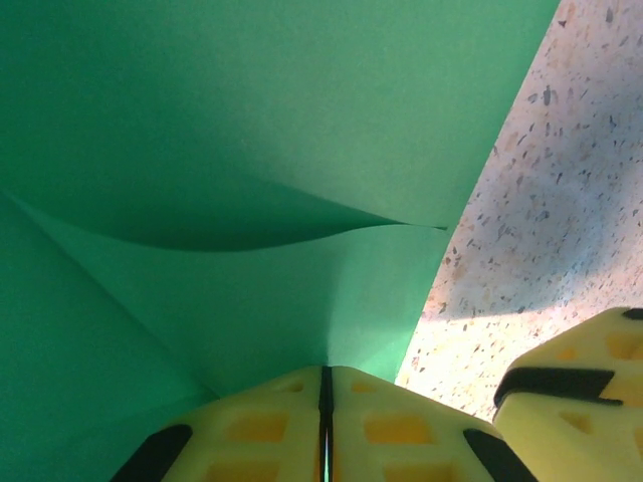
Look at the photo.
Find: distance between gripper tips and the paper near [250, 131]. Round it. 6 centimeters.
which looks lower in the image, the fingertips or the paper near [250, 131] The fingertips.
